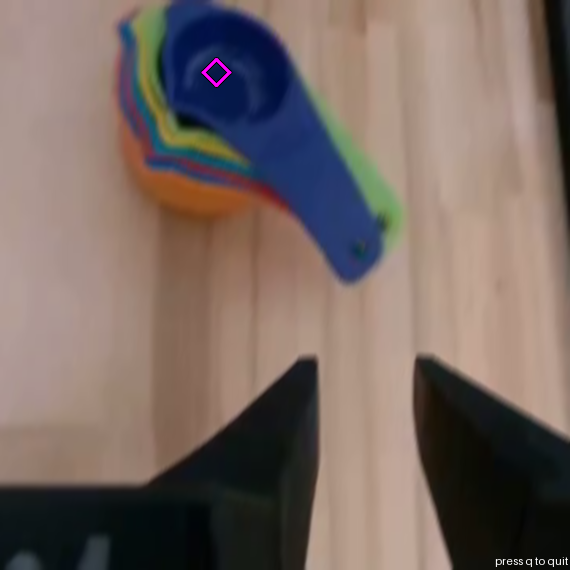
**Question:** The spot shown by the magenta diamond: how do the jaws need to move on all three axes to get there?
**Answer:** Left by 0.056 meters, up by 0.066 meters, forward by 0.139 meters

